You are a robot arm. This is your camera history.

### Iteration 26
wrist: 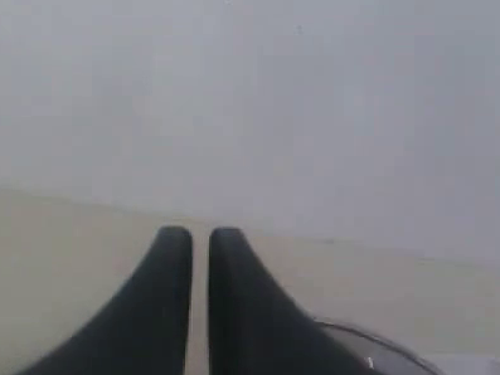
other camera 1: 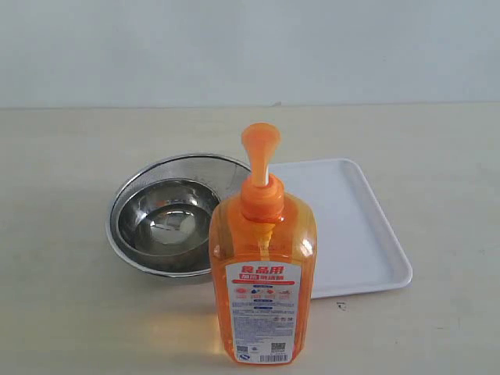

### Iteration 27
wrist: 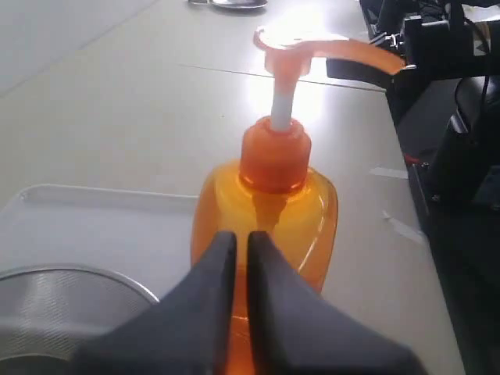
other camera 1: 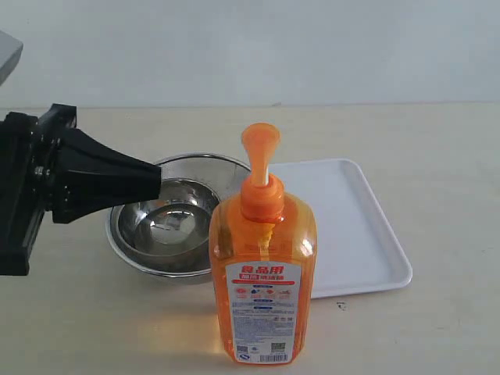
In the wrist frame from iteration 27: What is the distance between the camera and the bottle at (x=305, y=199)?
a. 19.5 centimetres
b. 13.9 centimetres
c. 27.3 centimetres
a.
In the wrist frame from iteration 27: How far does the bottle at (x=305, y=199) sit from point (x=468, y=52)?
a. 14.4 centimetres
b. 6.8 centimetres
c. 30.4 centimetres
c.
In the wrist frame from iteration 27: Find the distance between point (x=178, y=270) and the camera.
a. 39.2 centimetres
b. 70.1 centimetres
a.
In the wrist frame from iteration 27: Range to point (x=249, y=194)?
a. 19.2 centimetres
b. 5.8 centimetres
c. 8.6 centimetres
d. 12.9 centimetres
a.
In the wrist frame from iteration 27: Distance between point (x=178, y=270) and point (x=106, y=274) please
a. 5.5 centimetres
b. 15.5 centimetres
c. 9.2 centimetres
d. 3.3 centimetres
c.
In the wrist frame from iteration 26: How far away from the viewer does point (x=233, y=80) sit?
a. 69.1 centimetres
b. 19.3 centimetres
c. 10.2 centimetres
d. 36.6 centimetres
a.
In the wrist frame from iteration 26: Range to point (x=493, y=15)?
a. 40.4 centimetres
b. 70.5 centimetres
b.
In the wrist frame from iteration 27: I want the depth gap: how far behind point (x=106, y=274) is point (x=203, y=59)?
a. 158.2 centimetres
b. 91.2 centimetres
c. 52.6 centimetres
c.
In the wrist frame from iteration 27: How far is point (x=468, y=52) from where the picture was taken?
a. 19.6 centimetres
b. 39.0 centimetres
b.
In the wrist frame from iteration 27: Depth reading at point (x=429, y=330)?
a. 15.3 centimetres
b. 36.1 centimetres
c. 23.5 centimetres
b.
